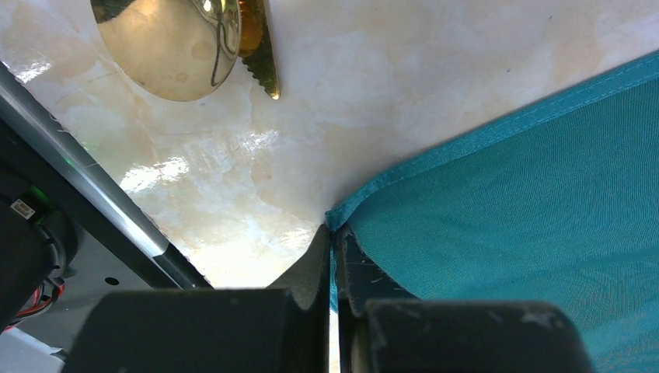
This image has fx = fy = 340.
Q: What distance separates the point at <158, 110> from the camera? A rough figure will do.
A: 113 millimeters.
Q: Estimate the distance from the camera to the point at <262, 71>. A rough figure will do.
A: 103 millimeters.
Q: the point at <614, 226> further from lens than the point at <543, 80>
Return a boolean.
A: True
Q: Give the depth of the point at <452, 283> relative to the camera. A rough figure will do.
A: 167 millimeters.
Q: How far does the camera sit from the point at <597, 33>? A rough figure will do.
A: 97 millimeters.
Q: From this vantage point, how far off is the point at <330, 91>? A rough figure will do.
A: 109 millimeters.
Q: What's the spatial distance between the point at <158, 110> and the point at <262, 71>? A rough figure will do.
A: 40 millimeters.
Q: How far is the point at <452, 283> from the point at <330, 91>? A rough figure will do.
A: 116 millimeters.
